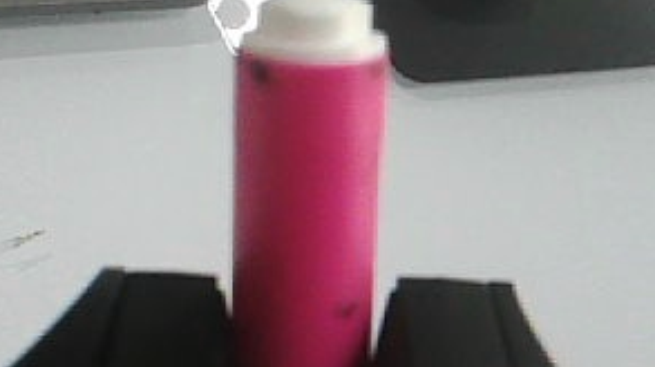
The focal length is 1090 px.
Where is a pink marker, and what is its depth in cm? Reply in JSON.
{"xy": [314, 59], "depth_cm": 9.5}
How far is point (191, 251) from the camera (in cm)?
32.5
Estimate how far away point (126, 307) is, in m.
0.10
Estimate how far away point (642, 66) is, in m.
0.47
